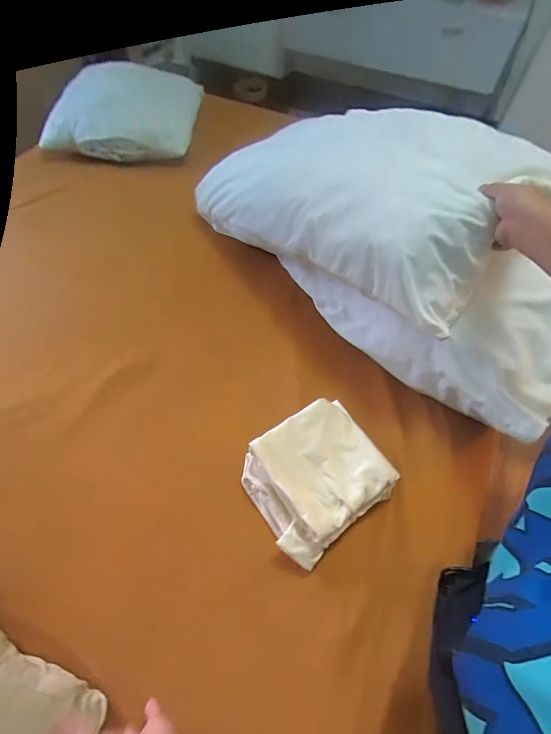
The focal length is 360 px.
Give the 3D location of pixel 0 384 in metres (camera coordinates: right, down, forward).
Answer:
(-0.519, 0.033, 0.686)

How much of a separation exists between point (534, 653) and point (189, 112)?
4.229 feet

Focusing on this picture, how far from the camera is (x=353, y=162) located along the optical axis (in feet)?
2.163

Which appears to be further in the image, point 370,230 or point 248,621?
point 370,230

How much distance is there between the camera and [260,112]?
119.9 cm

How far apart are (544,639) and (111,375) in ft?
2.404

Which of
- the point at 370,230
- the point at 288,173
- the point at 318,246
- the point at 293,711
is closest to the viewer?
the point at 293,711

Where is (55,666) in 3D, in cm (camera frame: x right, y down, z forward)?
(-28.3, 38.6, 46.8)

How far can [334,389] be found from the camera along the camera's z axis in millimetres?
697

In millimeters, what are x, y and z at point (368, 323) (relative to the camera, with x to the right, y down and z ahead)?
(177, -83, 689)

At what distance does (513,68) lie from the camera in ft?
4.722

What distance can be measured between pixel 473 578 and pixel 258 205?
0.720 metres

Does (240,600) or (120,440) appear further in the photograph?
(120,440)

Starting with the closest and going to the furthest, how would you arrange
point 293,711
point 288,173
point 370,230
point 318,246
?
point 293,711 < point 370,230 < point 318,246 < point 288,173

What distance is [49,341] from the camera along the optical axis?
69.8cm

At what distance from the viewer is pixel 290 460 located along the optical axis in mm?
573

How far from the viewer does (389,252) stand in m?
0.530

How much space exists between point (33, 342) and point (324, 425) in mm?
569

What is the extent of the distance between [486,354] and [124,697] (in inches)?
26.84

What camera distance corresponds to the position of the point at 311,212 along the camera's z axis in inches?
28.80

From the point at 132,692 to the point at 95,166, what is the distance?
48.21 inches

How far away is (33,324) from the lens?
2.261 ft

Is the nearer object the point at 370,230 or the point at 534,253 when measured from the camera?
the point at 534,253
